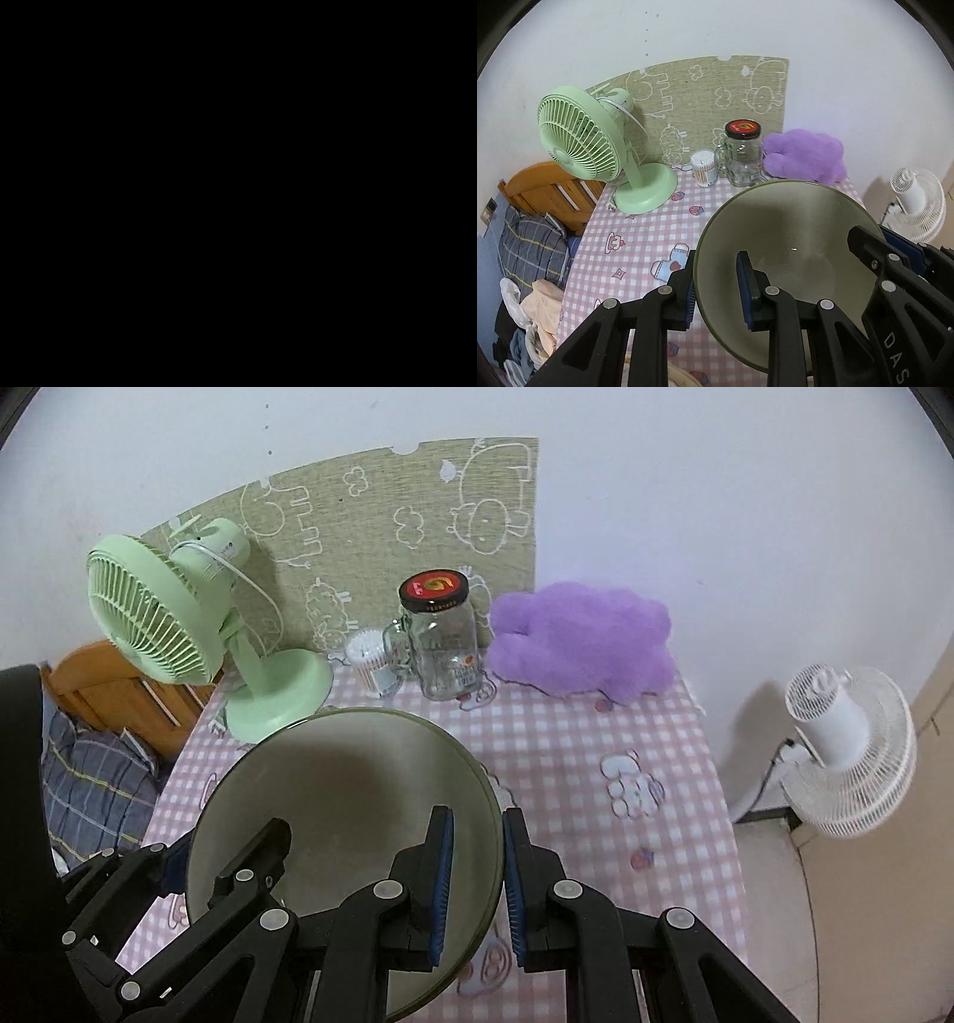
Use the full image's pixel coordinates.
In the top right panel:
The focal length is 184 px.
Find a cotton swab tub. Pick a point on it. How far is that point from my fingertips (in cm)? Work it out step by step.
Where the fingertips would meet: pixel (717, 255), depth ≈ 13.1 cm
Cotton swab tub: pixel (703, 168), depth ≈ 38.8 cm
Ahead = object depth - fingertip depth = 38.8 - 13.1 = 25.7 cm
Right of the fingertips ≈ -2.9 cm
Down from the fingertips ≈ -12.0 cm
Total distance = √(ahead² + right² + down²) = √(25.7² + (-2.9)² + (-12.0)²) = 28.5 cm
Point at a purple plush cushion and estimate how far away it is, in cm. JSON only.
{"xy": [805, 155], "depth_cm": 37.1}
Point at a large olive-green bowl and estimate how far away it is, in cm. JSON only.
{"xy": [787, 238], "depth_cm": 13.3}
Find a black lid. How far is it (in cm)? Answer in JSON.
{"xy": [744, 134], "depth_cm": 31.7}
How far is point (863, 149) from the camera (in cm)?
42.2
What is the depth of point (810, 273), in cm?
13.4
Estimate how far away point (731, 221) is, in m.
0.116
